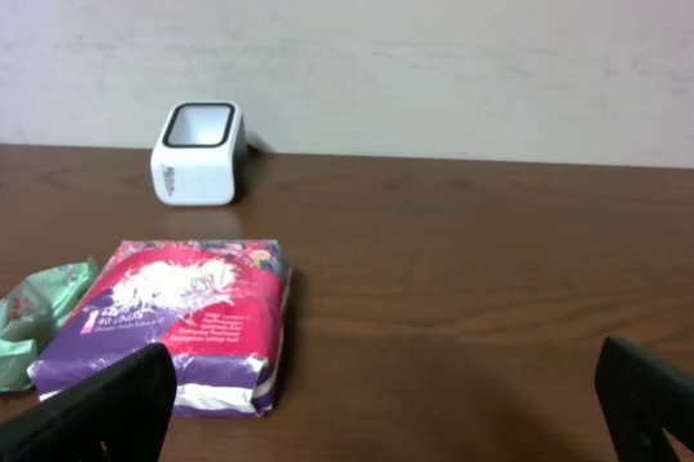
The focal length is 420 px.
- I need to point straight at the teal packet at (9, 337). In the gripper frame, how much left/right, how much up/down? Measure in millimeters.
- The alignment correction needed for the teal packet at (9, 337) in the tool frame is 223 millimeters to the left and 93 millimeters down.
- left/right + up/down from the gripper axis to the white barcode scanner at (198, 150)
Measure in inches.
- It's 7.7 inches to the left and 1.6 inches down.
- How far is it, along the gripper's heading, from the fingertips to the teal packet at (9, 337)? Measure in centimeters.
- The teal packet at (9, 337) is 12.7 centimeters ahead.
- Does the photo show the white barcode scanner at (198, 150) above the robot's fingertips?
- Yes.
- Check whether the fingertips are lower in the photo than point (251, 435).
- No.
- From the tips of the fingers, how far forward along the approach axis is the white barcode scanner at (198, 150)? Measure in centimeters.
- Estimated 37.1 centimeters.
